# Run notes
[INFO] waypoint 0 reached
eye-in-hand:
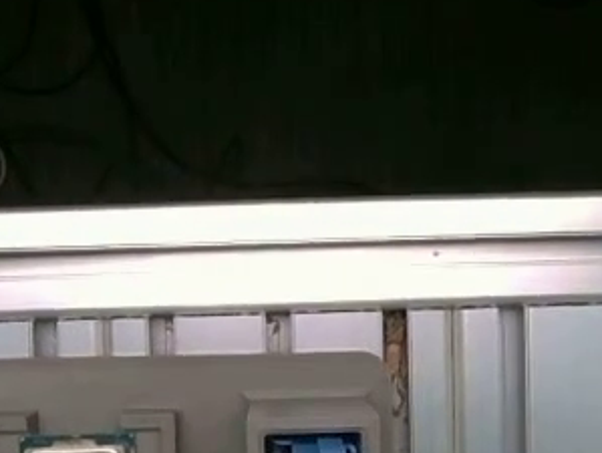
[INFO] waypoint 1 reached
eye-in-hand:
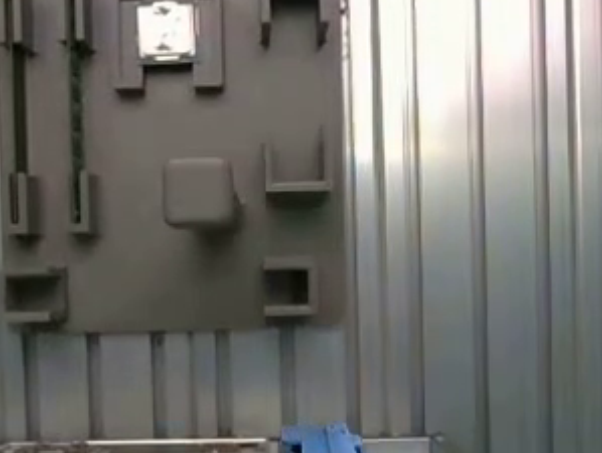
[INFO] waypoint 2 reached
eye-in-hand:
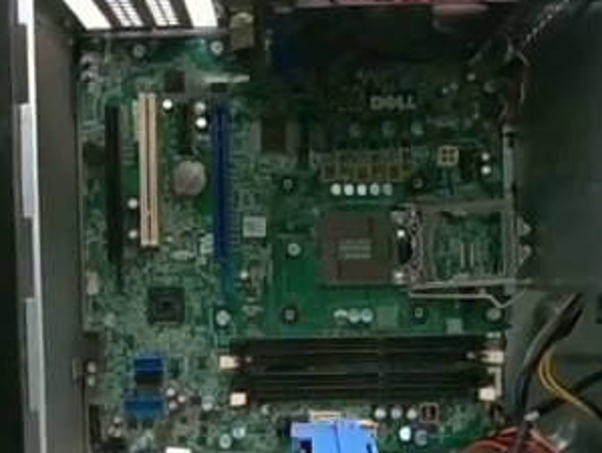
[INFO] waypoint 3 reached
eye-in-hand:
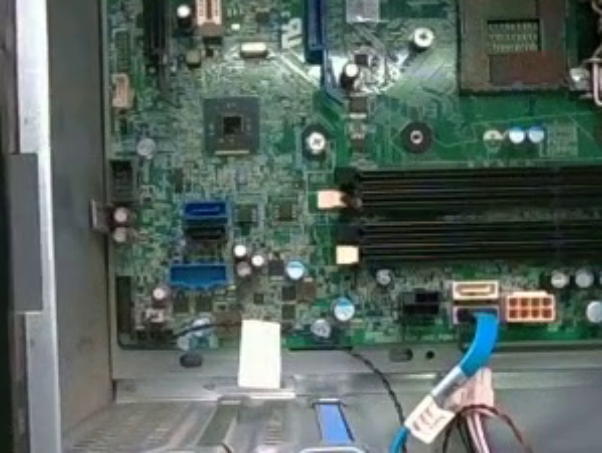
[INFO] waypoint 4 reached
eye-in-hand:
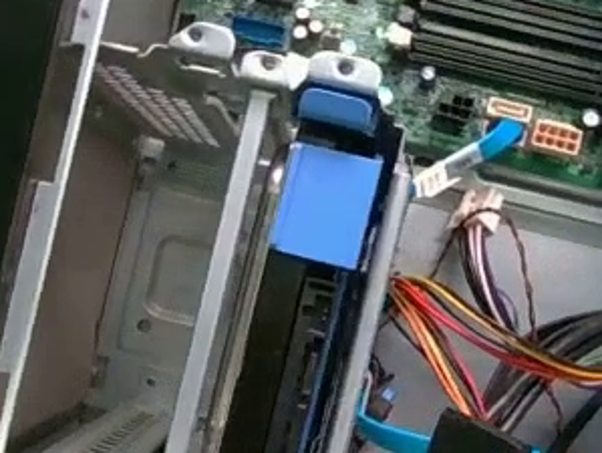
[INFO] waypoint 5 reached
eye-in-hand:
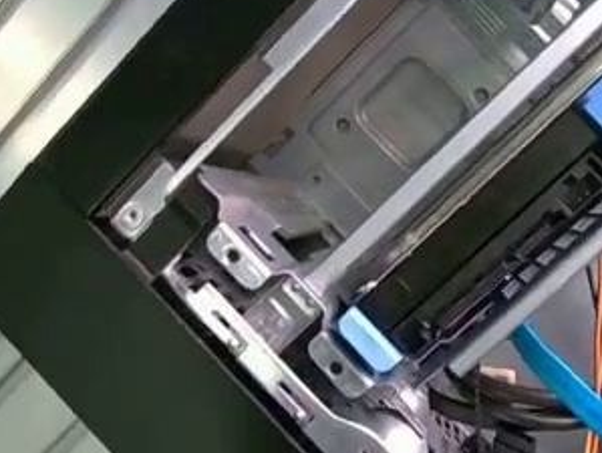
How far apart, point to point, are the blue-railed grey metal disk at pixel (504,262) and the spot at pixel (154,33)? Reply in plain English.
The real-world distance between the blue-railed grey metal disk at pixel (504,262) and the spot at pixel (154,33) is approximately 9.3 cm.
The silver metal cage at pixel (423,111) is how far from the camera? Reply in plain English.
The silver metal cage at pixel (423,111) lies at roughly 33.7 cm from the camera.
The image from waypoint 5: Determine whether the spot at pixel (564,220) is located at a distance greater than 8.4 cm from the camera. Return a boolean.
true
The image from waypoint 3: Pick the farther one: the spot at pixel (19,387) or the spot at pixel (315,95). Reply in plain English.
Between the spot at pixel (19,387) and the spot at pixel (315,95), the object deeper in the scene is the spot at pixel (315,95).
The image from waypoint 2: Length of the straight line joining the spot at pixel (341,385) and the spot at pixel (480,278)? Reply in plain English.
The real-world distance between the spot at pixel (341,385) and the spot at pixel (480,278) is approximately 9.9 cm.
